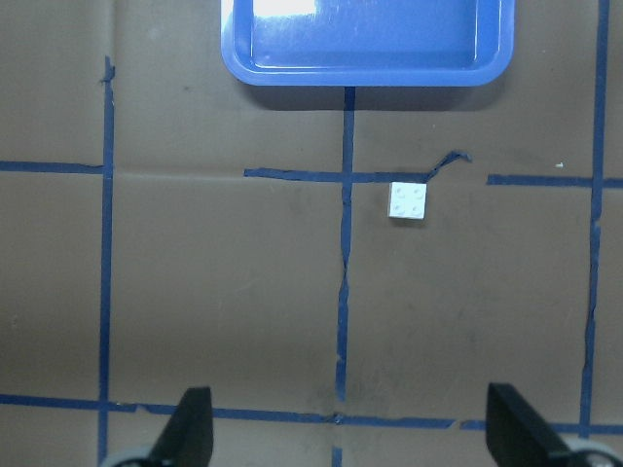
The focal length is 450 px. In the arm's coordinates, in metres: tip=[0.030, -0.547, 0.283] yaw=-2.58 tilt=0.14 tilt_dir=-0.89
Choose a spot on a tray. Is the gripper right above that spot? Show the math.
Tray: at (277, 43)
Spot straight below the gripper: (333, 302)
Offset right in the image ≈ -0.049 m
Offset up in the image ≈ 0.253 m
Image right, in the arm's axes = (cos(yaw), sin(yaw)) = (cos(-2.58), sin(-2.58)) = (-0.846, -0.533)
Image up, in the arm's axes = (-sin(yaw), cos(yaw)) = (0.533, -0.846)
Move = offset right × image right + offset up × image up = -0.049 × (-0.846, -0.533) + 0.253 × (0.533, -0.846) = (0.176, -0.188) m
Target = tip + move = (0.030, -0.547) + (0.176, -0.188) = (0.206, -0.735) m
Distance to move = √(0.176² + (-0.188)²) = 0.258 m
Lined up (within 0.02 m)? 0.258 ≥ 0.02, so no
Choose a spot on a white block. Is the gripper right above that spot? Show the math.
White block: at (407, 197)
Spot straight below the gripper: (333, 302)
Offset right in the image ≈ 0.070 m
Offset up in the image ≈ 0.099 m
Image right, in the arm's axes = (cos(yaw), sin(yaw)) = (cos(-2.58), sin(-2.58)) = (-0.846, -0.533)
Image up, in the arm's axes = (-sin(yaw), cos(yaw)) = (0.533, -0.846)
Move = offset right × image right + offset up × image up = 0.070 × (-0.846, -0.533) + 0.099 × (0.533, -0.846) = (-0.006, -0.121) m
Target = tip + move = (0.030, -0.547) + (-0.006, -0.121) = (0.024, -0.668) m
Distance to move = √((-0.006)² + (-0.121)²) = 0.121 m
Lined up (within 0.02 m)? 0.121 ≥ 0.02, so no
